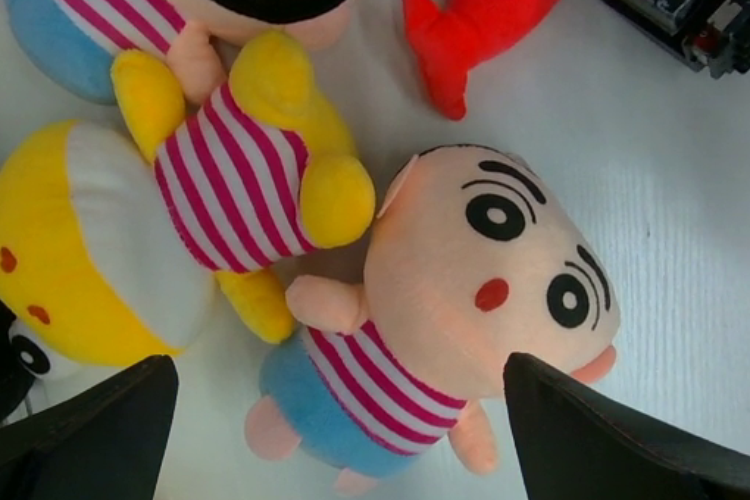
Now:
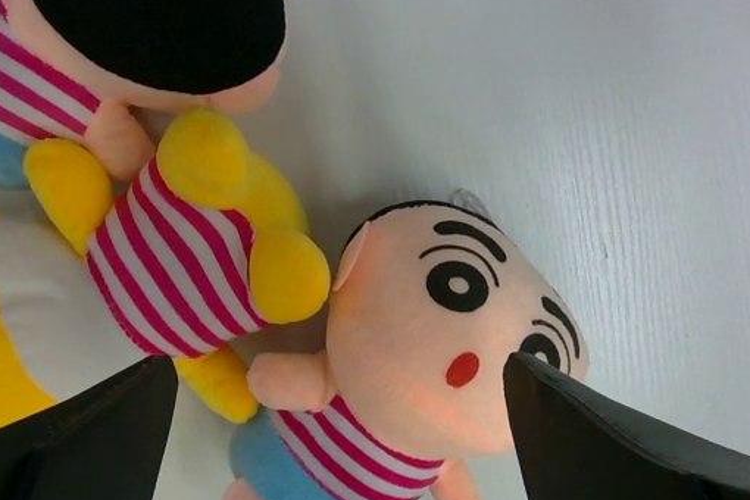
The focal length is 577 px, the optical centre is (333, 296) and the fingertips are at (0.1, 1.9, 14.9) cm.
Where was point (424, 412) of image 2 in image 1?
[451, 334]
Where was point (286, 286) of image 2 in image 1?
[332, 205]
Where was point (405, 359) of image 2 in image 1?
[437, 278]
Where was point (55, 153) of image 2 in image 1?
[139, 62]
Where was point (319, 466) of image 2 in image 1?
[344, 389]
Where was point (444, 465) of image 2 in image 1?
[465, 409]
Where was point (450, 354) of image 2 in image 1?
[482, 278]
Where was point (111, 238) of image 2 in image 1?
[178, 147]
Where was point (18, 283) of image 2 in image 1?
[92, 173]
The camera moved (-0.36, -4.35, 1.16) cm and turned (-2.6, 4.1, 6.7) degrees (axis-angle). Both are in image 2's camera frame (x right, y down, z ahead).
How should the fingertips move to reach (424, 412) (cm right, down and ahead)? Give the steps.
Same point in image 1: (451, 334)
Lens distortion: small
Without the rotation = (451, 334) rotated by (2.6, -4.1, -6.7) degrees = (411, 296)
Shift in y = 296 − 412 = -116 px
Pixels from centre = 296 − 296 = 0 px
Depth = (focal length × move down − pixels from centre × move ahead) ÷ shift = (577 × (-4.35) − 0 × 1.16) ÷ (-116) = (-2509.95 − 0) ÷ (-116) = -2509.95 ÷ (-116) = 21.6 cm
Right of the camera = (x − centre x) × depth ÷ focal length = (424 − 333) × 21.6 ÷ 577 = 3.4 cm
Down from the camera = (y − centre y) × depth ÷ focal length = (412 − 296) × 21.6 ÷ 577 = 4.3 cm
From the fingertips = (right, down, depth) − fingertips = (3.4, 4.3, 21.6) − (0.1, 1.9, 14.9) = (3.3, 2.4, 6.7) cm
Would closing now pinch that exact spot? no
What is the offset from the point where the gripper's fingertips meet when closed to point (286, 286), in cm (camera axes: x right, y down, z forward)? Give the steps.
Same point in image 1: (332, 205)
Lens distortion: small
Without the rotation = (332, 205) rotated by (2.6, -4.1, -6.7) degrees = (278, 181)
Shift in y = 181 − 286 = -105 px
Pixels from centre = 181 − 296 = -115 px
Depth = (focal length × move down − pixels from centre × move ahead) ÷ shift = (577 × (-4.35) − (-115) × 1.16) ÷ (-105) = (-2509.95 − (-133.4)) ÷ (-105) = -2376.55 ÷ (-105) = 22.6 cm
Right of the camera = (x − centre x) × depth ÷ focal length = (286 − 333) × 22.6 ÷ 577 = -1.8 cm
Down from the camera = (y − centre y) × depth ÷ focal length = (286 − 296) × 22.6 ÷ 577 = -0.4 cm
From the fingertips = (right, down, depth) − fingertips = (-1.8, -0.4, 22.6) − (0.1, 1.9, 14.9) = (-1.9, -2.3, 7.7) cm
Would closing now pinch that exact spot? no
